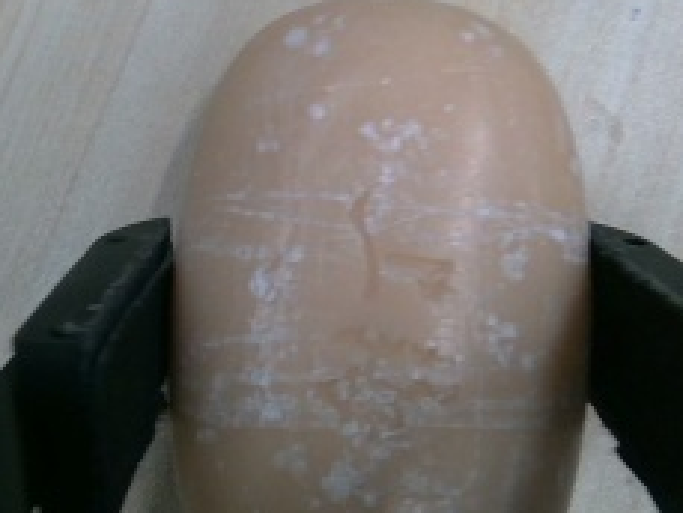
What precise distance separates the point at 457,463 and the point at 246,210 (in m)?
0.037

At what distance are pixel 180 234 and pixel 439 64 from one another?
4.0 centimetres

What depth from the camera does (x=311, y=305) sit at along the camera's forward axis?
7.3 cm

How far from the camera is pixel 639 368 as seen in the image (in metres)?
0.080

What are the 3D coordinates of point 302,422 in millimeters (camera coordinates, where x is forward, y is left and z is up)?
(72, 4, -18)

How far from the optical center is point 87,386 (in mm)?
64

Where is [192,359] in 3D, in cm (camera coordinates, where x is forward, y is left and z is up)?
(7.9, 1.8, -1.2)

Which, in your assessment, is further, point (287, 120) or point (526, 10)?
point (526, 10)

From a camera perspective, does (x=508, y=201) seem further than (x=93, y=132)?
No

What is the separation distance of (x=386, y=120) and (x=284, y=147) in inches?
0.49

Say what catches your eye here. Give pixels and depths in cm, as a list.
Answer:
- peach-coloured oval soap bar [380,299]: 7.3 cm

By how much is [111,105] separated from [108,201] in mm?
17

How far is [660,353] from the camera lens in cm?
7.6

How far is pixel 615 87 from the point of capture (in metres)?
0.113

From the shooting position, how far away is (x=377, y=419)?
0.071 m

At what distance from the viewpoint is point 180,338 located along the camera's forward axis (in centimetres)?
8.1

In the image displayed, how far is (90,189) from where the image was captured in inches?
4.24
